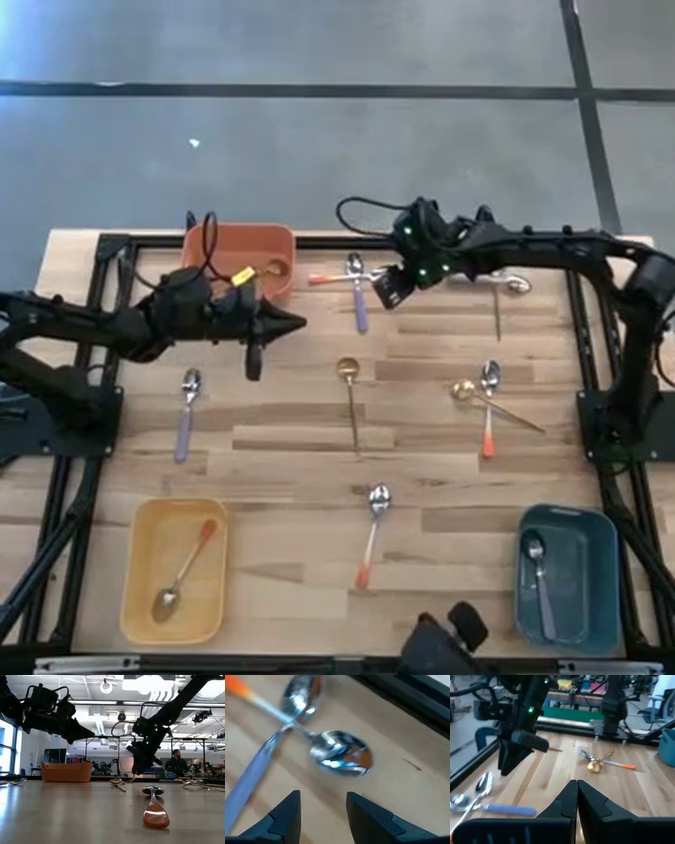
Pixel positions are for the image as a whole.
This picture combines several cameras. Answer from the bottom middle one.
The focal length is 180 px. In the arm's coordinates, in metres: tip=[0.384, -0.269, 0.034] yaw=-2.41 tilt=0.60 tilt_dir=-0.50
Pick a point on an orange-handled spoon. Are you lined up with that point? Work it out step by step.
Orange-handled spoon: pixel (344, 755)
Going straight down, the gripper lands at: (334, 799)
Error right in the picture ≈ 0.009 m
Error up in the picture ≈ 0.032 m
Picture right, in the arm's axes = (cos(yaw), sin(yaw)) = (cos(-2.41), sin(-2.41)) = (-0.744, -0.668)
Picture up, in the arm's axes = (-sin(yaw), cos(yaw)) = (0.668, -0.744)
Move = error right × picture right + error up × picture up = 0.009 × (-0.744, -0.668) + 0.032 × (0.668, -0.744) = (0.015, -0.030) m
Goal = tip + move = (0.384, -0.269) + (0.015, -0.030) = (0.399, -0.299) m
Length of the move = √(0.015² + (-0.030)²) = 0.034 m
Lined up (within 0.02 m)? 0.034 ≥ 0.02, so no
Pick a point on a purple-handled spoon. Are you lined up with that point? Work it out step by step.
Purple-handled spoon: pixel (248, 787)
Going straight down, the gripper lands at: (334, 799)
Error right in the picture ≈ -0.073 m
Error up in the picture ≈ 0.010 m
Picture right, in the arm's axes = (cos(yaw), sin(yaw)) = (cos(-2.41), sin(-2.41)) = (-0.744, -0.668)
Picture up, in the arm's axes = (-sin(yaw), cos(yaw)) = (0.668, -0.744)
Move = error right × picture right + error up × picture up = -0.073 × (-0.744, -0.668) + 0.010 × (0.668, -0.744) = (0.061, 0.041) m
Goal = tip + move = (0.384, -0.269) + (0.061, 0.041) = (0.445, -0.228) m
Length of the move = √(0.061² + 0.041²) = 0.073 m
Lined up (within 0.02 m)? 0.073 ≥ 0.02, so no
